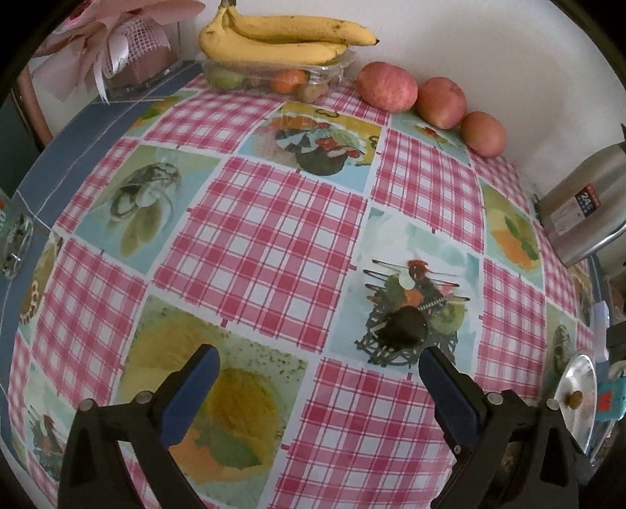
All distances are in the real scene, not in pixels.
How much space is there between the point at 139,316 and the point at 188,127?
0.189 m

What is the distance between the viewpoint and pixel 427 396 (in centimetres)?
13.7

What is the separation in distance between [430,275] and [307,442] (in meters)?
0.144

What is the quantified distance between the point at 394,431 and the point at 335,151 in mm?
227

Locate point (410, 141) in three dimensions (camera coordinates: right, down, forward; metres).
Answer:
(0.105, -0.150, 0.225)

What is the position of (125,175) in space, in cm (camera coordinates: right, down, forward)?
(-18.2, -9.5, 15.9)

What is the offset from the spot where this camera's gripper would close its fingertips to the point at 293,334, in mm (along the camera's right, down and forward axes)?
(-14, 0, 9)

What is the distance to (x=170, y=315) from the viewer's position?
13.0 centimetres

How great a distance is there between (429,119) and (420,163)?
113 mm

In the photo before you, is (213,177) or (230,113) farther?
(230,113)

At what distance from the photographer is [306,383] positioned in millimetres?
131

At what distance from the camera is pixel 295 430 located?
0.391ft

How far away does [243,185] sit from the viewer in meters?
0.170

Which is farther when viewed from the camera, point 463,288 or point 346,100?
point 346,100

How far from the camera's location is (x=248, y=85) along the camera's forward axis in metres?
0.217

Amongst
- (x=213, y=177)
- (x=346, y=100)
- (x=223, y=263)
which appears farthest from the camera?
(x=346, y=100)

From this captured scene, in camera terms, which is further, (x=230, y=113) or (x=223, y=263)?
(x=230, y=113)

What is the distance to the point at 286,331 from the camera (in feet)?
0.458

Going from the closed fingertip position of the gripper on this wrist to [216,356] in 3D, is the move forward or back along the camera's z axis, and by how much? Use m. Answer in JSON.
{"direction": "back", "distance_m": 0.032}

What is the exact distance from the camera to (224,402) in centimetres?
11.8

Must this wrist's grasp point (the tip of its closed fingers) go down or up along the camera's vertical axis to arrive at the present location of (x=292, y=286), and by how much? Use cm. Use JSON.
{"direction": "up", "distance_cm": 2.8}

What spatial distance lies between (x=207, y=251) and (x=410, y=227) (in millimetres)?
154

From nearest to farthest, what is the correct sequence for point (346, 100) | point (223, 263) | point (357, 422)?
point (357, 422) < point (223, 263) < point (346, 100)

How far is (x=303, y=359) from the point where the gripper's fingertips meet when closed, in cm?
1.7

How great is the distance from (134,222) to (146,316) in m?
0.078

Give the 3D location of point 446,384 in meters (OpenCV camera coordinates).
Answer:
(0.051, 0.043, 0.078)

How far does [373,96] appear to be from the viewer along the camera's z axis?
0.225m
